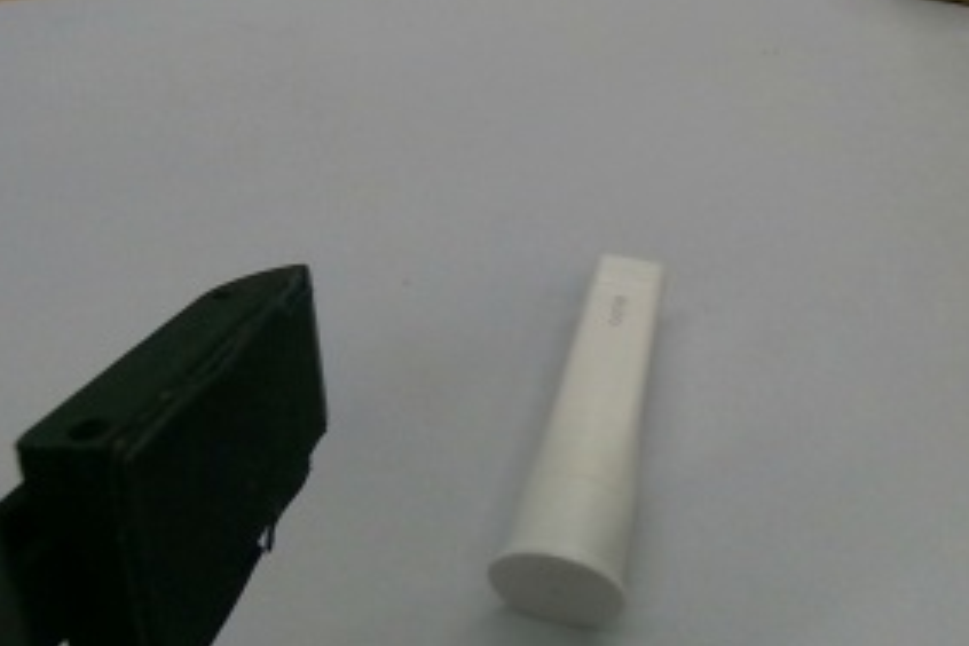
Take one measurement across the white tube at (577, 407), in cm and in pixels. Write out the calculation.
True span ≈ 8.1 cm
Edges: (553, 618), (592, 280)
Span in pixels = √((592 − 553)² + (618 − 280)²) = 340 px
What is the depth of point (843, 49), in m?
0.342
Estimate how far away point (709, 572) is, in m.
0.160
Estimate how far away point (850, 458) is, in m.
0.183
